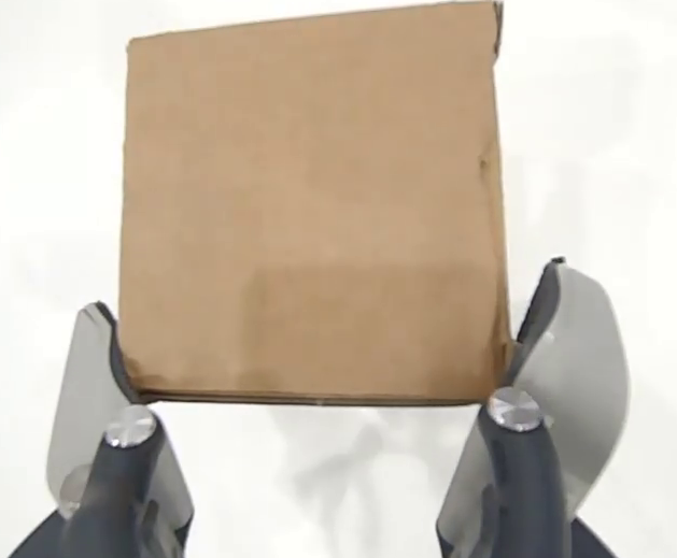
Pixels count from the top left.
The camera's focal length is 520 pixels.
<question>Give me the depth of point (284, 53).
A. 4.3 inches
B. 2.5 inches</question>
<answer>A</answer>
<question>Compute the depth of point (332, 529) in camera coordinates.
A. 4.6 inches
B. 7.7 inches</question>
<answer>B</answer>
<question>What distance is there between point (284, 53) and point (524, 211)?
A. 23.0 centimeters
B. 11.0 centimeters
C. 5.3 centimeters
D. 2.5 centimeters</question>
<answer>B</answer>
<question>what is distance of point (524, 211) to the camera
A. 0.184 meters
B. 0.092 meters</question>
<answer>A</answer>
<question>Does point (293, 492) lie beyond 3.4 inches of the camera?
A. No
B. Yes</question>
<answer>B</answer>
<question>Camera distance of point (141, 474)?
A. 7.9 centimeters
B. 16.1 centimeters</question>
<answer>A</answer>
